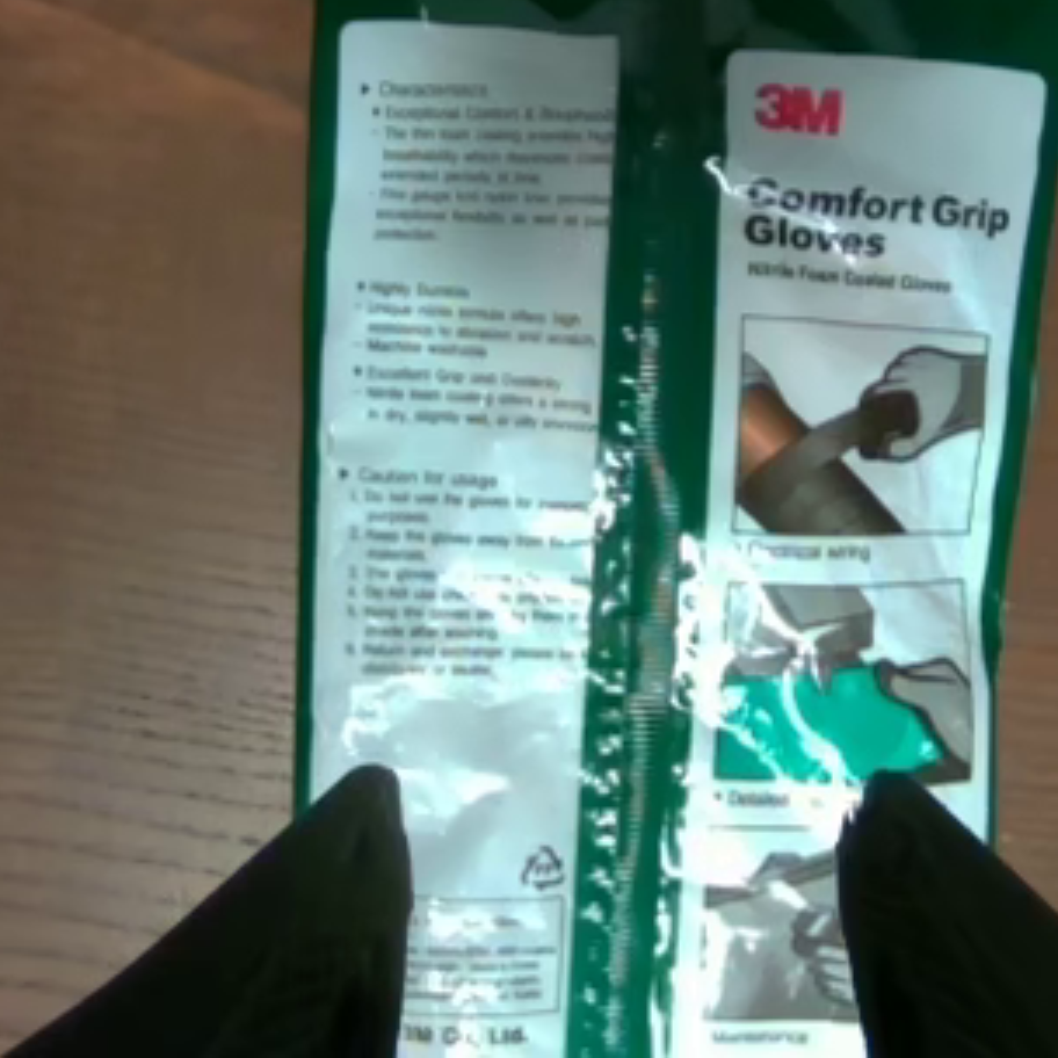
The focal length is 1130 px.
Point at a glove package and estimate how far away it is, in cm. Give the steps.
Location: (697, 29)
Endpoints: (307, 420), (1020, 448)
Apparent size = √((1020 - 307)² + (448 - 420)²) = 714 px
Actual size ≈ 13.4 cm
Distance = focal length · actual size / apparent size = 1130 · 13.4 / 714 = 21.2 cm
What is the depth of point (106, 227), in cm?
20.5
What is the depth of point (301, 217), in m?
0.208
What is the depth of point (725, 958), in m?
0.211
